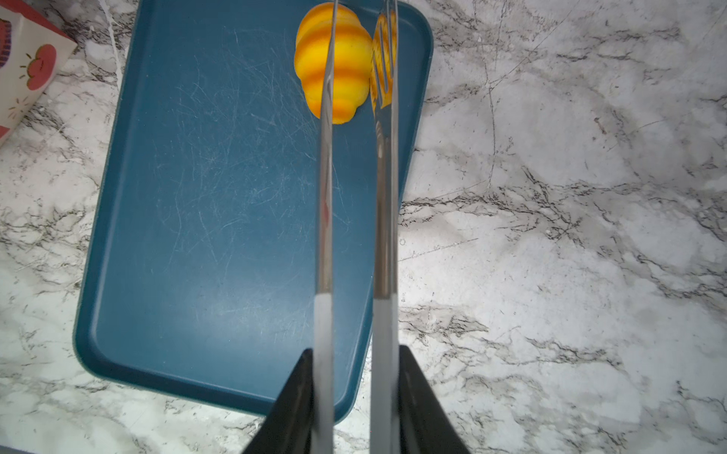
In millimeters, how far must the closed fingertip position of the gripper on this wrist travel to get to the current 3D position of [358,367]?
172

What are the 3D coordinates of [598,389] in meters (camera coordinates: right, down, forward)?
(0.250, 0.162, 0.260)

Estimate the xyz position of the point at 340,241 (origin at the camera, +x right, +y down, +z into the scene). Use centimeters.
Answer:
(-1.3, 1.9, 24.7)

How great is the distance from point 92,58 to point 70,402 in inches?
12.47

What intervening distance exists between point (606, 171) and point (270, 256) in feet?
1.129

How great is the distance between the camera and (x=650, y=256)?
0.258m

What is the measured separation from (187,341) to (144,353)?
1.76 inches

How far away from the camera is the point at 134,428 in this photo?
25.3 cm

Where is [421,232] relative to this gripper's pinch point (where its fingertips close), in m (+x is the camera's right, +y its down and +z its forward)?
(0.066, -0.040, 0.159)

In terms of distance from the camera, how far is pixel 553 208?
255 mm

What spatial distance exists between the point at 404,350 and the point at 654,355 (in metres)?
0.346

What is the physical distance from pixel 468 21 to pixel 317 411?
318mm

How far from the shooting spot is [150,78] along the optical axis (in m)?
0.242

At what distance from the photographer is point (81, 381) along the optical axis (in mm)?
251

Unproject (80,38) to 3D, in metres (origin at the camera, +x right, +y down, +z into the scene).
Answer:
(-0.265, -0.165, 0.245)

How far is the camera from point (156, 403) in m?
0.254

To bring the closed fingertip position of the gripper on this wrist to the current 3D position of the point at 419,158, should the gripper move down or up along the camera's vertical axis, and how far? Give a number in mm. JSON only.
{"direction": "up", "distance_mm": 108}

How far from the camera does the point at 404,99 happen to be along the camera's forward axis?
246 mm

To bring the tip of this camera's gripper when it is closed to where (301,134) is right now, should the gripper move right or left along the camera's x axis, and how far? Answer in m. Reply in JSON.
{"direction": "left", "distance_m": 0.051}

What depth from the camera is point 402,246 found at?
25.4 cm

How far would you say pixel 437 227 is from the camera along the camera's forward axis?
0.834 feet

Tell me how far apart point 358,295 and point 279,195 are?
0.389 feet
